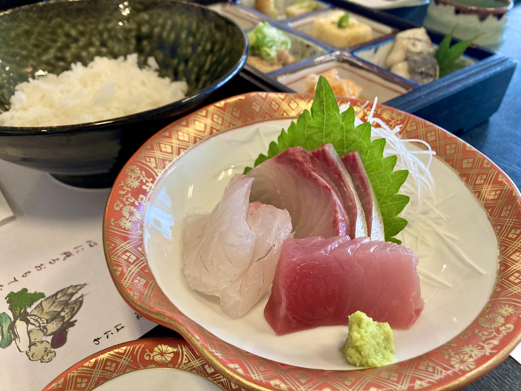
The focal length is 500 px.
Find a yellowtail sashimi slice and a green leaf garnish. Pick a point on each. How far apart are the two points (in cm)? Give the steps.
Yellowtail sashimi slice: at (301, 193), depth: about 21.5 cm
Green leaf garnish: at (344, 143), depth: about 22.6 cm
Offset across the image: about 3.0 cm
Depth offset = 22.6 - 21.5 = 1.1 cm
Total distance = sqrt(offset across the image^2 + depth offset^2) = sqrt(3.0^2 + 1.1^2) = 3.2 cm
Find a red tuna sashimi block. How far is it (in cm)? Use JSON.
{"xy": [342, 283], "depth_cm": 18.3}
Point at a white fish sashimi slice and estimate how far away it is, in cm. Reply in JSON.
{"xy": [219, 241], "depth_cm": 19.5}
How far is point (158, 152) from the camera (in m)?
0.229
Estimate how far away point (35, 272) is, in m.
0.225
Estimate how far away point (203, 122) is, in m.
0.248
